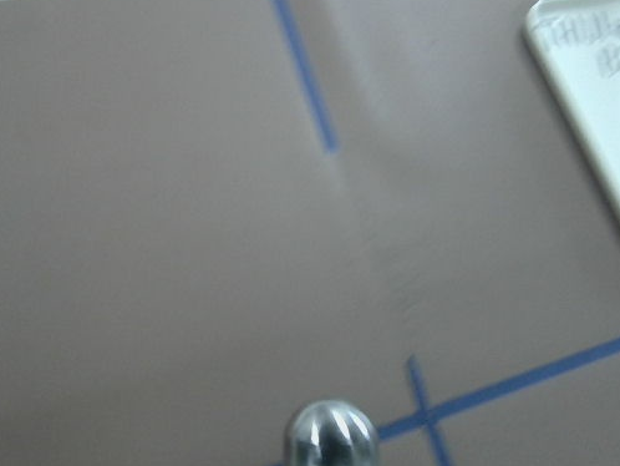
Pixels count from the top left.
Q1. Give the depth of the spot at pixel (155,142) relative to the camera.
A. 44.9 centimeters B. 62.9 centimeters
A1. A

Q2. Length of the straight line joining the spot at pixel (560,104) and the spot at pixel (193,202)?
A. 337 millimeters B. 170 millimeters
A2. A

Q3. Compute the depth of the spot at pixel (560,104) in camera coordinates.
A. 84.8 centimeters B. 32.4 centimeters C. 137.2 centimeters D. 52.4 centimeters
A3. D

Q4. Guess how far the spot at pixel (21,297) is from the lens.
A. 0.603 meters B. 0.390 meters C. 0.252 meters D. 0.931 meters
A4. B

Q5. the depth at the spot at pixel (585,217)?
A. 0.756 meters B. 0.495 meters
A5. B

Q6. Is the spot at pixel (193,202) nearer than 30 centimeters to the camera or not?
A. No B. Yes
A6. A

